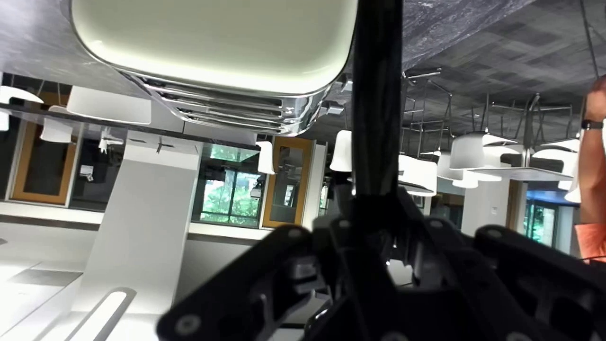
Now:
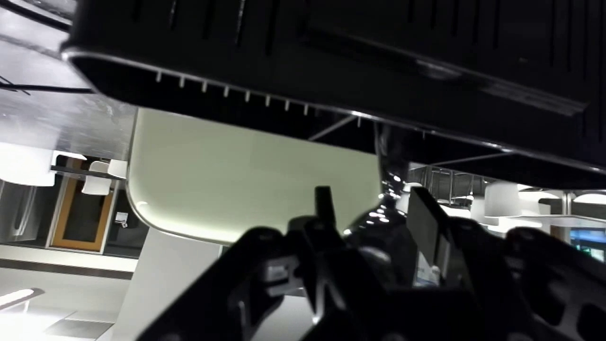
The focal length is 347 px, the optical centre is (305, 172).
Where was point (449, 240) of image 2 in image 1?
on the gripper
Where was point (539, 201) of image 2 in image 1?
[501, 156]
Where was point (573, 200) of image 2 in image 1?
[531, 155]
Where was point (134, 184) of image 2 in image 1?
[78, 10]
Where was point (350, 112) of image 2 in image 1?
out of view
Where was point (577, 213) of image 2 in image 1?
[535, 166]
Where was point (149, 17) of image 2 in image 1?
out of view
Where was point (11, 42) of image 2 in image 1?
out of view
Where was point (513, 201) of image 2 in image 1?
[478, 154]
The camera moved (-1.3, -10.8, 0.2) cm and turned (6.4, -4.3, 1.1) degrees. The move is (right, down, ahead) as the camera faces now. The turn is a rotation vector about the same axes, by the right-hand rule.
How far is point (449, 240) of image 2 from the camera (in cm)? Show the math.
Match in image 1: it moves with the camera, so can't triangulate
Depth by eye: about 11.9 cm
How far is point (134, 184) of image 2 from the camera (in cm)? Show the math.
Match in image 1: (78, 10)
Lens distortion: small
Corrected for the turn = (78, 10) rotated by (-6.4, 4.3, -1.1) degrees = (120, 65)
Parallax in y = 65 - 184 = -119 px
Pixels from centre = 65 - 172 = -107 px
Depth = (focal length * move down - pixels from centre * move ahead) / parallax = (347 * (-10.8) - (-107) * 0.2) / (-119) = (-3747.6 - (-21.4)) / (-119) = -3726.2 / (-119) = 31.3 cm
